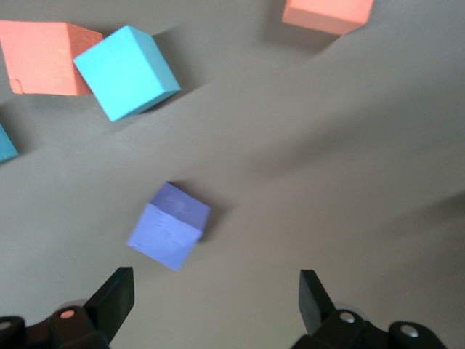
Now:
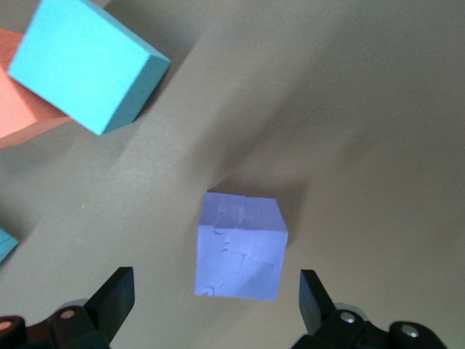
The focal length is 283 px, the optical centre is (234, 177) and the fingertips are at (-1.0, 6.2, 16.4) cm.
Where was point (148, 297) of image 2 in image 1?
[93, 233]
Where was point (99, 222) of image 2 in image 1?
[83, 167]
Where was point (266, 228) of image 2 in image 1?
[190, 224]
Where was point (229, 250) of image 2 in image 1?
[161, 226]
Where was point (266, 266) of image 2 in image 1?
[179, 247]
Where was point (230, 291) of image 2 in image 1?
[151, 253]
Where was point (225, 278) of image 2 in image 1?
[151, 243]
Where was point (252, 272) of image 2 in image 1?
[170, 247]
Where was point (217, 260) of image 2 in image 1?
[150, 229]
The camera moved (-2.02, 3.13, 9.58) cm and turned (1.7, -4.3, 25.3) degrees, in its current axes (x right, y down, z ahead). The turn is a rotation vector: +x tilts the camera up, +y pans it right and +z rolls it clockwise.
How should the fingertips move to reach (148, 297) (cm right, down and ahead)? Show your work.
In image 1: (93, 233)
Lens distortion: small
Without the rotation = (93, 233) rotated by (-1.7, 4.3, -25.3) degrees = (155, 289)
Parallax in y = 289 − 297 = -8 px, too small to triangulate
Estimated depth ≈ 28.1 cm
Right of the camera ≈ -8.7 cm
Down from the camera ≈ 12.0 cm
Offset = (right, down, depth) − fingertips = (-8.7, 12.0, 28.1) − (-1.0, 6.2, 16.4) = (-7.7, 5.8, 11.7) cm
If I closed now, would that point be between the fingertips? no
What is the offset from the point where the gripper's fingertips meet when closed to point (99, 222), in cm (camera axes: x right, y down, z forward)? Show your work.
In image 1: (83, 167)
Lens distortion: small
Without the rotation = (83, 167) rotated by (-1.7, 4.3, -25.3) degrees = (120, 234)
Parallax in x = 120 − 99 = 21 px
Pixels from centre = 120 − 234 = -114 px
Depth = (focal length × move right − pixels from centre × move ahead) / parallax = (283 × (-2.02) − (-114) × 9.58) / 21 = (-571.66 − (-1092.12)) / 21 = 520.46 / 21 = 24.8 cm
Right of the camera = (x − centre x) × depth / focal length = (99 − 234) × 24.8 / 283 = -11.8 cm
Down from the camera = (y − centre y) × depth / focal length = (222 − 177) × 24.8 / 283 = 3.9 cm
Offset = (right, down, depth) − fingertips = (-11.8, 3.9, 24.8) − (-1.0, 6.2, 16.4) = (-10.8, -2.3, 8.4) cm
If I closed now, would that point be between the fingertips? no
